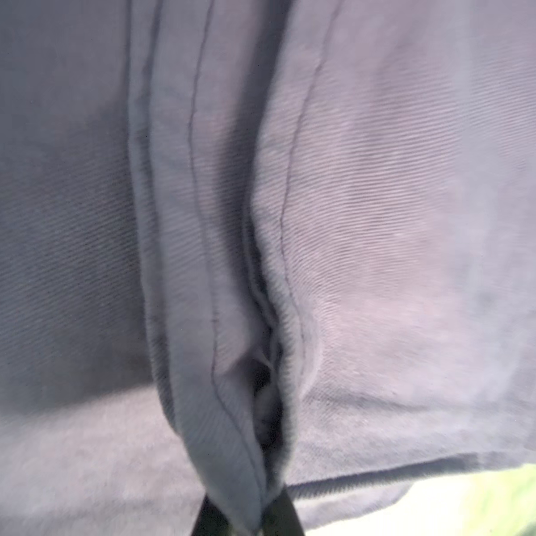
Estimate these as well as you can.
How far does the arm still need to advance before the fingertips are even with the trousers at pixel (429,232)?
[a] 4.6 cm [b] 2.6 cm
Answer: [a] 4.6 cm
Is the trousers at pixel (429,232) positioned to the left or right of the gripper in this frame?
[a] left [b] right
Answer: [b] right
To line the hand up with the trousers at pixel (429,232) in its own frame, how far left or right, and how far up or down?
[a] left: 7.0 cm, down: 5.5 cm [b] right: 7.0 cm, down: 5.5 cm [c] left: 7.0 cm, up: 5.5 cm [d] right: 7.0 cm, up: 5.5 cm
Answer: [d] right: 7.0 cm, up: 5.5 cm
